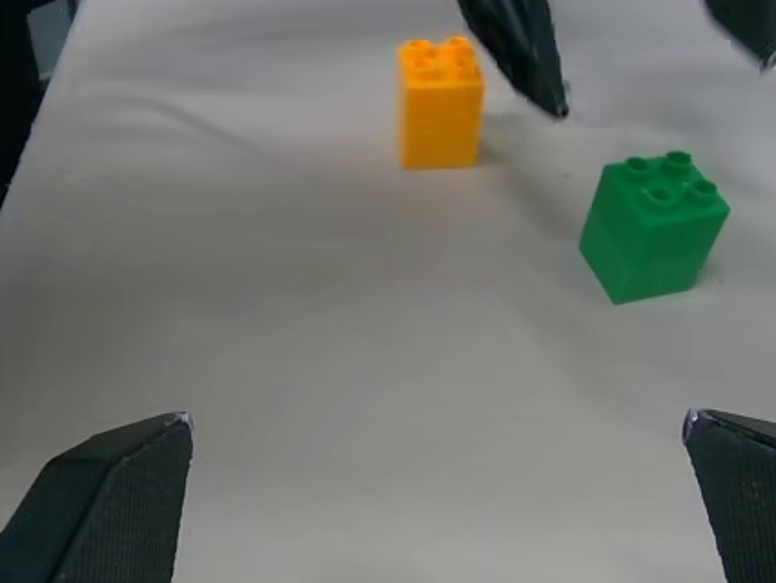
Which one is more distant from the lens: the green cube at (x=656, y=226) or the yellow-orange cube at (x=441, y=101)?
The yellow-orange cube
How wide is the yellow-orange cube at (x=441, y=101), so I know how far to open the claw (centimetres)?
3.2 cm
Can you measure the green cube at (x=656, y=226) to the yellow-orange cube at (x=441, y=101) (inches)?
3.7 in
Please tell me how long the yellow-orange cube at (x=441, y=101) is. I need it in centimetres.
4.6 cm
